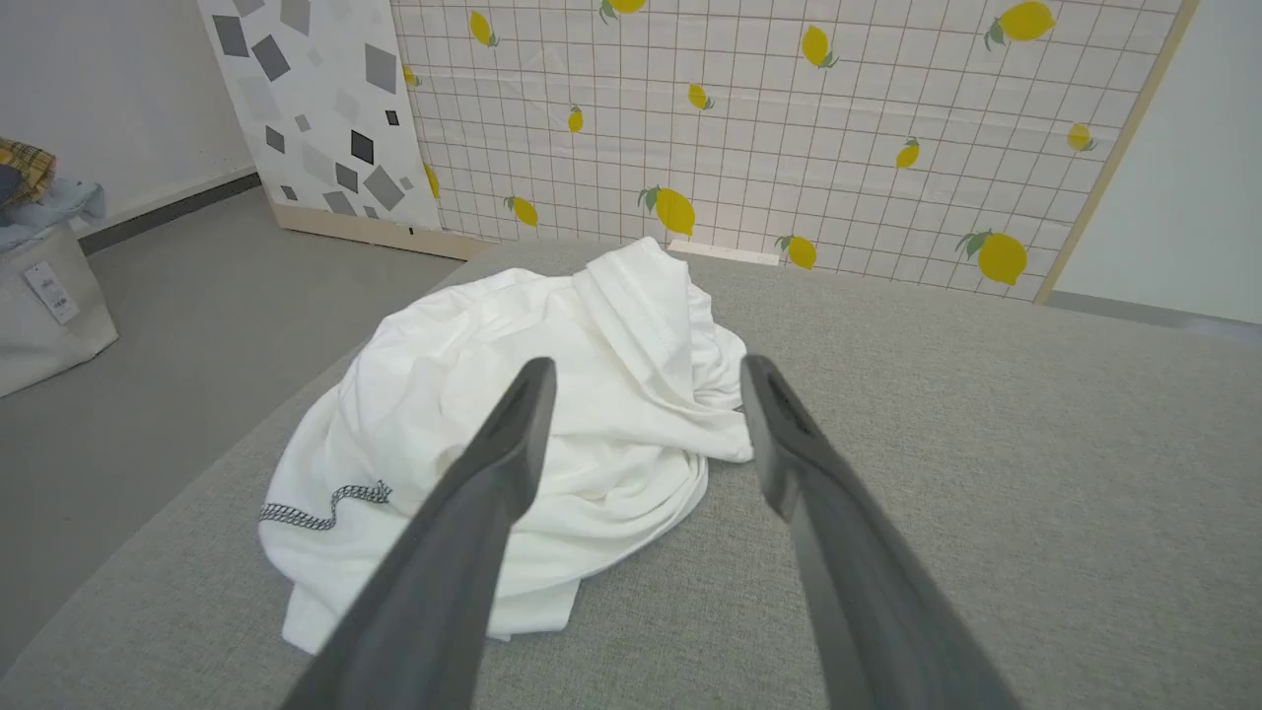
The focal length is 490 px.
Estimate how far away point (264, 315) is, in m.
1.074
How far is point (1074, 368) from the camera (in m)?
0.319
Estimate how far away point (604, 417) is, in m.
0.223
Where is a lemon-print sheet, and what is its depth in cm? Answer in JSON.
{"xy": [865, 136], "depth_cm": 79.8}
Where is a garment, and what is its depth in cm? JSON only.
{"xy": [615, 319], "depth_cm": 23.9}
